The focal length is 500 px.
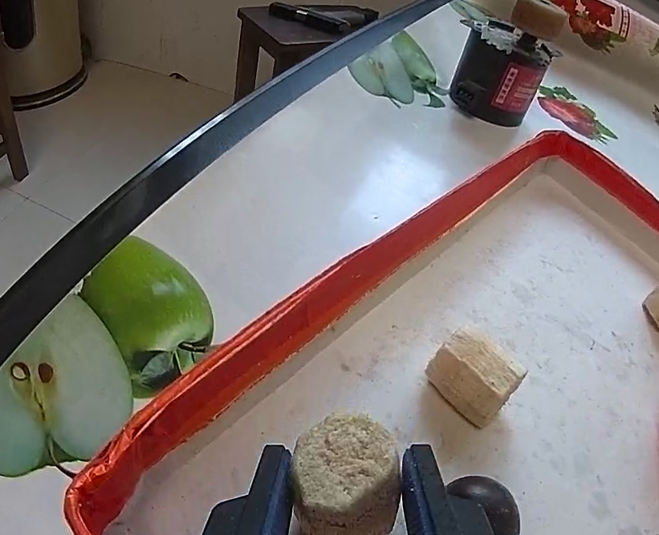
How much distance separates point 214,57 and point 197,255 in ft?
5.521

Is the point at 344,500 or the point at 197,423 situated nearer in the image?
the point at 344,500

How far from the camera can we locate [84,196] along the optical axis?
50.08 inches

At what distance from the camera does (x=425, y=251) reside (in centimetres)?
20.5

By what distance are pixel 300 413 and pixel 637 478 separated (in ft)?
0.438

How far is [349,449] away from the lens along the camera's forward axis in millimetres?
107

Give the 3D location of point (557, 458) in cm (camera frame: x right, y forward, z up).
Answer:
(8.2, 15.3, -6.6)

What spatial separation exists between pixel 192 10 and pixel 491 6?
4.443 feet

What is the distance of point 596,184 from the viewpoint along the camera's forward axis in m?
0.260

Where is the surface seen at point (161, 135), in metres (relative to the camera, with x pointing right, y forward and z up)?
(-0.540, 1.504, 0.439)

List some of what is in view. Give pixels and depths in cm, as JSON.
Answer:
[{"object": "tan block", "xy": [344, 494], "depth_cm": 9.9}]

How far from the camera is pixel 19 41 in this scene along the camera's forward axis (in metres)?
1.346

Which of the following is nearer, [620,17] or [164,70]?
[620,17]

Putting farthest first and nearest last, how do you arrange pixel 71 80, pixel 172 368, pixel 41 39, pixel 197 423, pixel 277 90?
pixel 71 80, pixel 41 39, pixel 277 90, pixel 172 368, pixel 197 423

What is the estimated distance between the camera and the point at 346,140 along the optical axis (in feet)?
0.787

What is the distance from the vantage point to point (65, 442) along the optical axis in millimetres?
121

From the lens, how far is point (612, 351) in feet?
0.631

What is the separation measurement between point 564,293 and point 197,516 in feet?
0.594
